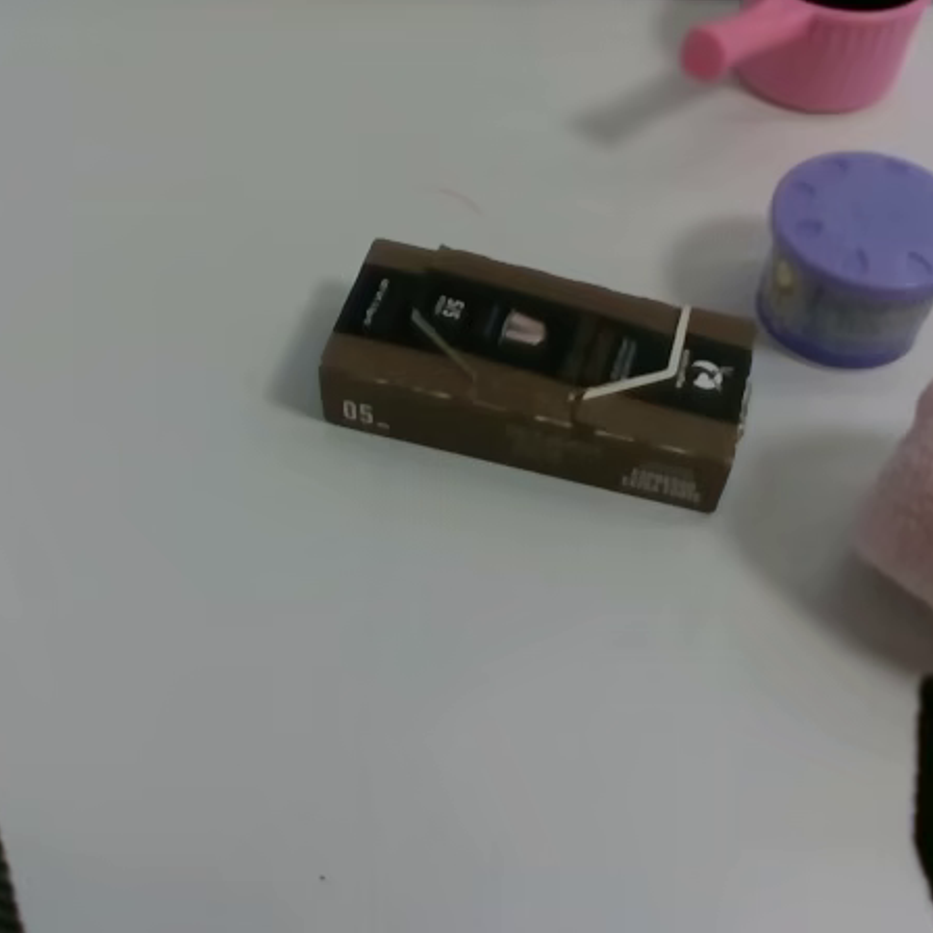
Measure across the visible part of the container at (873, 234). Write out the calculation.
Real size ~ 8.5 cm
Opposite edges: (853, 367), (883, 155)
Size in the image = sqrt((883 - 853)**2 + (367 - 155)**2) = 214 px
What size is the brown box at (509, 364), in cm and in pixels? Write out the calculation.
Real size ~ 15.0 cm
Opposite edges: (338, 324), (742, 419)
Size in the image = sqrt((742 - 338)**2 + (419 - 324)**2) = 415 px
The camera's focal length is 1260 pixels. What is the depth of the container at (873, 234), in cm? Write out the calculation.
Depth = focal length * real size / size in the image = 1260 * 8.5 / 214 = 50.0 cm
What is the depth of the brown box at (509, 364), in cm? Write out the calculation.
Depth = focal length * real size / size in the image = 1260 * 15.0 / 415 = 45.5 cm
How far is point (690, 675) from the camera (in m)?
0.42
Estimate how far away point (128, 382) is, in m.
0.49
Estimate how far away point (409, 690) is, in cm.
41.4
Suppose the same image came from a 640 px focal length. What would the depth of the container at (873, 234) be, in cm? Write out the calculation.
Depth = focal length * real size / size in the image = 640 * 8.5 / 214 = 25.4 cm
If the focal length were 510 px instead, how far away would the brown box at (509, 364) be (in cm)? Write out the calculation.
Depth = focal length * real size / size in the image = 510 * 15.0 / 415 = 18.4 cm
